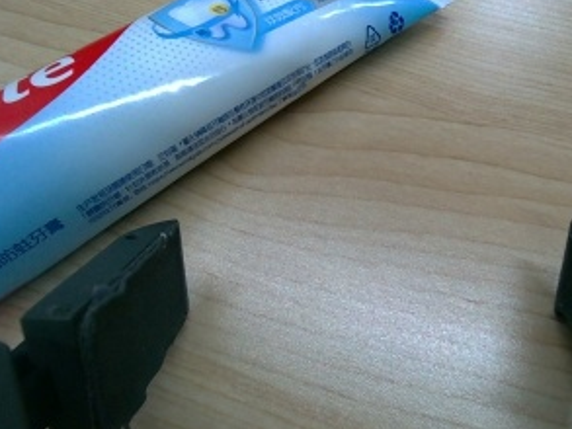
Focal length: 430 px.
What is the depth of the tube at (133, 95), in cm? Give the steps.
True span ~ 3.9 cm
Opposite edges: (96, 39), (184, 173)
Span in the image = sqrt((184 - 96)**2 + (173 - 39)**2) = 160 px
Depth = focal length * true span / span in the image = 430 * 3.9 / 160 = 10.5 cm
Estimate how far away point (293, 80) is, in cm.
11.8
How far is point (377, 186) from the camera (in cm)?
11.8
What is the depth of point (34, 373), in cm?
5.4
